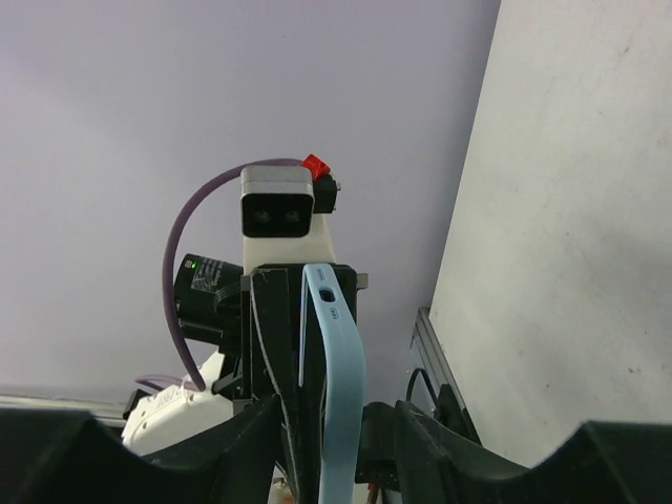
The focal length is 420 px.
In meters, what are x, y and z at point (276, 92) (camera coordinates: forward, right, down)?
(0.571, -0.079, -0.218)

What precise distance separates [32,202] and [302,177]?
1.945 feet

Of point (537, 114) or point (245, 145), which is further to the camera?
point (245, 145)

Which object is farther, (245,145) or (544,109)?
(245,145)

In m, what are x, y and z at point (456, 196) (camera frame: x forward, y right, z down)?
(0.638, 0.189, -0.083)

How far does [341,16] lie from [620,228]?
428 millimetres

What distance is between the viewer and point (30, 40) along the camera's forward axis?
51.5 cm

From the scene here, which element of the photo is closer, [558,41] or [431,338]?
[558,41]

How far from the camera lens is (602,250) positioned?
292 millimetres

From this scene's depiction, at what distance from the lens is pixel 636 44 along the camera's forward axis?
0.28 metres

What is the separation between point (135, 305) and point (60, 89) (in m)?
0.35

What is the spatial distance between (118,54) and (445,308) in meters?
0.57

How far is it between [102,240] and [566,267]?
0.65 meters

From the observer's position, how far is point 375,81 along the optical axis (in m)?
0.57

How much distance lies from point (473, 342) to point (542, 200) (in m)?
0.20

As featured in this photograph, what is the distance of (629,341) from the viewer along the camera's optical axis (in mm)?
261

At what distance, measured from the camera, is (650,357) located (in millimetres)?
245

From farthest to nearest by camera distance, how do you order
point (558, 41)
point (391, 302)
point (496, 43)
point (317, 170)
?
point (391, 302) > point (496, 43) > point (558, 41) > point (317, 170)

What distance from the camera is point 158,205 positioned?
63.6 cm

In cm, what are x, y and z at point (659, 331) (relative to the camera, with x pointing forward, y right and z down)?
(24.0, 19.2, 4.7)

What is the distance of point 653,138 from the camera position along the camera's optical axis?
10.07 inches

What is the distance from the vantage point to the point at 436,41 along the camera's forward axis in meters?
0.55

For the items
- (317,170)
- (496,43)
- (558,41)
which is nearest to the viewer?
(317,170)
